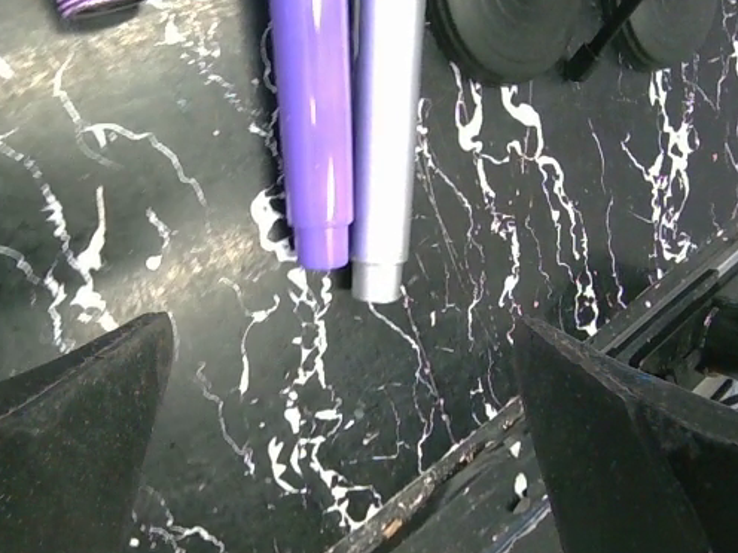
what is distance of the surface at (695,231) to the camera The surface at (695,231) sits about 48.2 cm away.
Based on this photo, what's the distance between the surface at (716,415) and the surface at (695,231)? Close to 45.4 cm.
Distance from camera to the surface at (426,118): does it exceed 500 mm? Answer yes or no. no
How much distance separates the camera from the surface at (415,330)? I'd say 34.0 cm.
